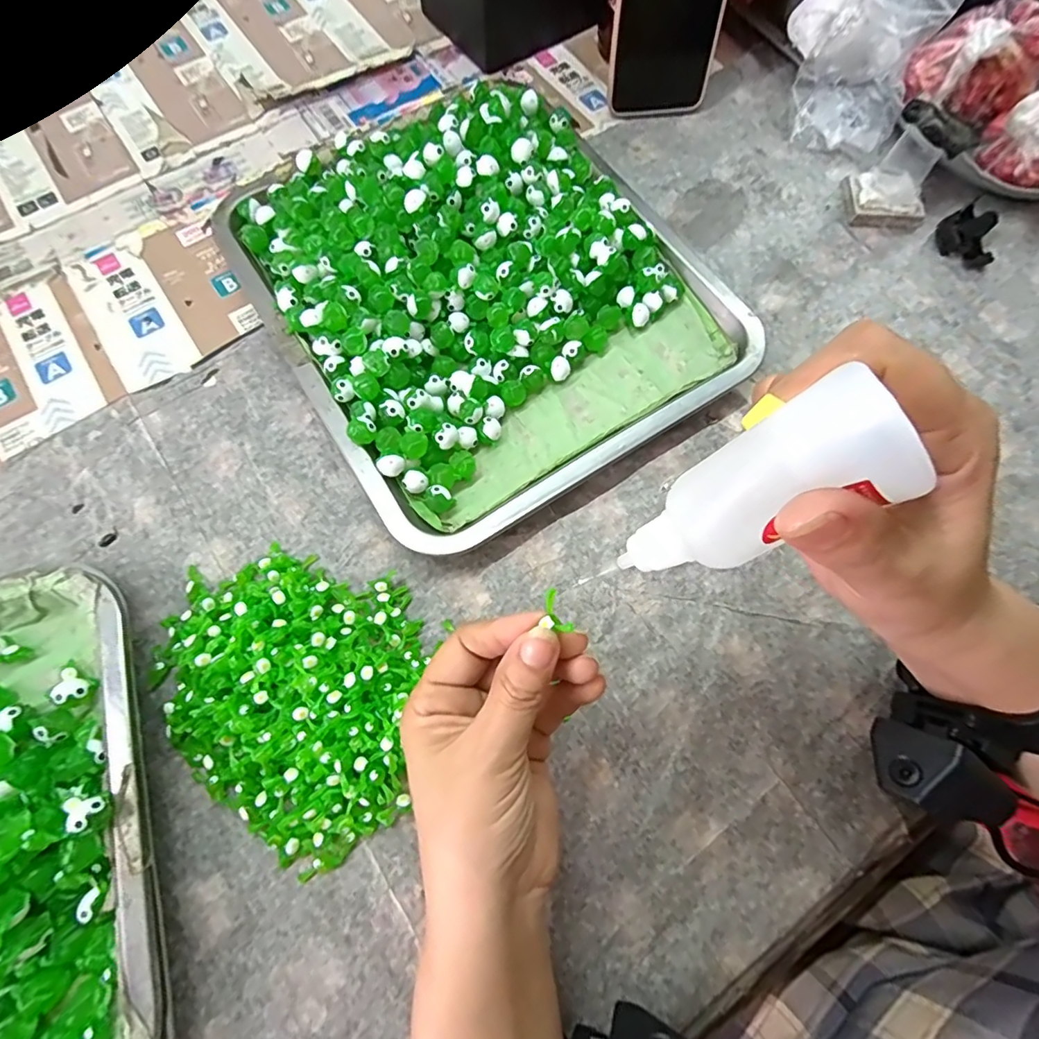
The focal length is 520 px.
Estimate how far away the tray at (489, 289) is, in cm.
33.5
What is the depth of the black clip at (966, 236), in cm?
36.7
